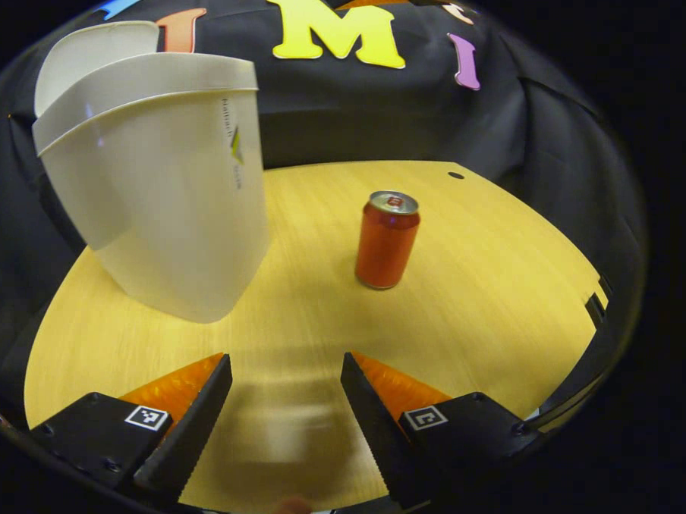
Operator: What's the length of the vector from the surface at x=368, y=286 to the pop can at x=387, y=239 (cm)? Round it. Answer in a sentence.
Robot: That's roughly 8 cm.
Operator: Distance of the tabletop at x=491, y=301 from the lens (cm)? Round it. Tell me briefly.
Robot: About 28 cm.
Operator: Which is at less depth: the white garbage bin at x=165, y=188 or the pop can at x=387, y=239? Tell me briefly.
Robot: the white garbage bin
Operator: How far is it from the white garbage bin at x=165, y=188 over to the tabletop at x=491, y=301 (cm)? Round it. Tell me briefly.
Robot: Close to 37 cm.
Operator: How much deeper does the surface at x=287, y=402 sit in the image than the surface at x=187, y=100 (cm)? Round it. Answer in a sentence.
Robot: That's about 7 cm.
